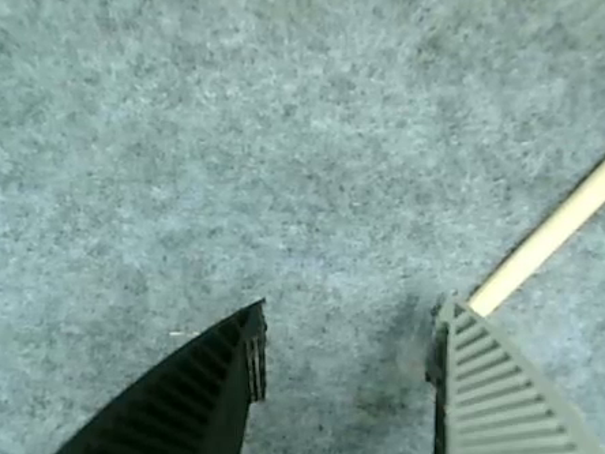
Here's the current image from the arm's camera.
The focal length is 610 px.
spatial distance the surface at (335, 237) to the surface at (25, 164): 6.3 centimetres
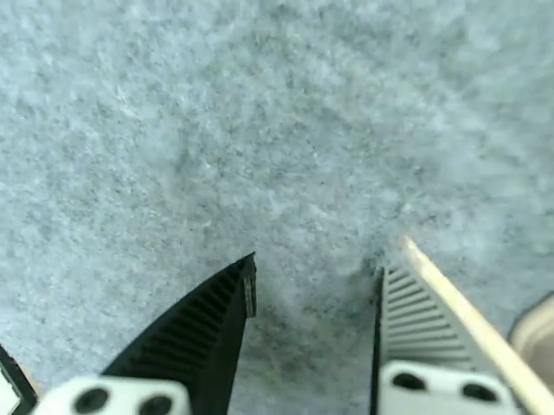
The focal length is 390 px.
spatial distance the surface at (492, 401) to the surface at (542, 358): 6.7 centimetres
